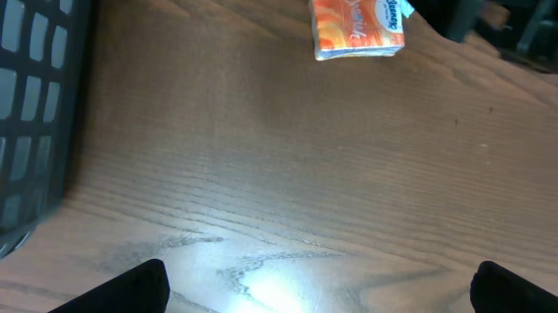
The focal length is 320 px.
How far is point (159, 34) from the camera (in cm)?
26.1
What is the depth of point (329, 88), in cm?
28.7
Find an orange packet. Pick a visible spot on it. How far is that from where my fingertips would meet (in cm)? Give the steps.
Where the fingertips would meet: pixel (314, 279), depth: about 9.5 cm
Orange packet: pixel (356, 14), depth: about 24.9 cm
Forward = object depth - fingertip depth = 24.9 - 9.5 = 15.4 cm
Right of the fingertips: about 3.1 cm
Down from the fingertips: about -15.3 cm
Total distance = sqrt(forward^2 + right^2 + down^2) = sqrt(15.4^2 + 3.1^2 + (-15.3)^2) = 21.9 cm
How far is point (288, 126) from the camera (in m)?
0.284
